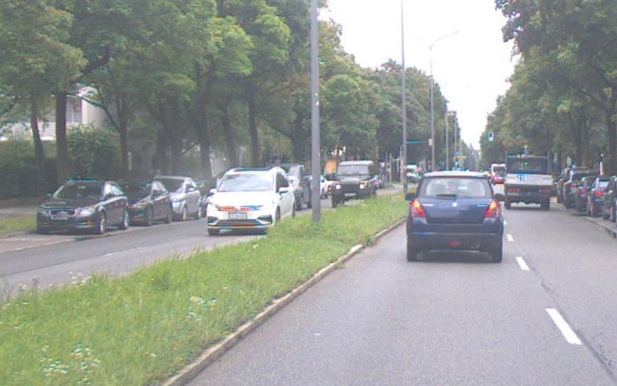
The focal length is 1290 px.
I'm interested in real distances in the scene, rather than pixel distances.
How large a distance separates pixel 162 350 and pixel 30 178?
172 ft

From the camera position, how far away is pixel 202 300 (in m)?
11.6

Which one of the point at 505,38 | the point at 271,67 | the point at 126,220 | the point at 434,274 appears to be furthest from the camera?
the point at 271,67

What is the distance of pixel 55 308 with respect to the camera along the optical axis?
11764 mm

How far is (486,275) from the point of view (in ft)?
64.0

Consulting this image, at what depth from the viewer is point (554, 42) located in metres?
43.6

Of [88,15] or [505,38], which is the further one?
[505,38]

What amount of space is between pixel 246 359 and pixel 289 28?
5331 centimetres

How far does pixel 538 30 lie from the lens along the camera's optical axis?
44955 millimetres

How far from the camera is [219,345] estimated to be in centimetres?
1075

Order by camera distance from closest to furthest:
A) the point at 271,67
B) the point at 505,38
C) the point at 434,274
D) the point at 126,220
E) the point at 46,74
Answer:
the point at 434,274 < the point at 46,74 < the point at 126,220 < the point at 505,38 < the point at 271,67

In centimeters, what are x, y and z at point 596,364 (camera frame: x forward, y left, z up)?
(1028, -232, -132)

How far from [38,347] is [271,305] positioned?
201 inches

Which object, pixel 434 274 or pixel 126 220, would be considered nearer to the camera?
pixel 434 274

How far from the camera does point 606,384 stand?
9.25 metres

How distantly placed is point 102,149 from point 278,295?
6065 centimetres

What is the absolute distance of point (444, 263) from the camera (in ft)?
70.8

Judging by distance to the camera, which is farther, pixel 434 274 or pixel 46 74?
pixel 46 74

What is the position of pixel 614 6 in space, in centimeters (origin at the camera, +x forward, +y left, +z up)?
(3877, -937, 543)

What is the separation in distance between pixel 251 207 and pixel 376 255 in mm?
10000

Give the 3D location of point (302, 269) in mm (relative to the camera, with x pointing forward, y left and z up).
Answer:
(16543, 74, -925)

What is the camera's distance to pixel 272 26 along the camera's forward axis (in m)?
58.0

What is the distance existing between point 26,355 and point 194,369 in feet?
6.48
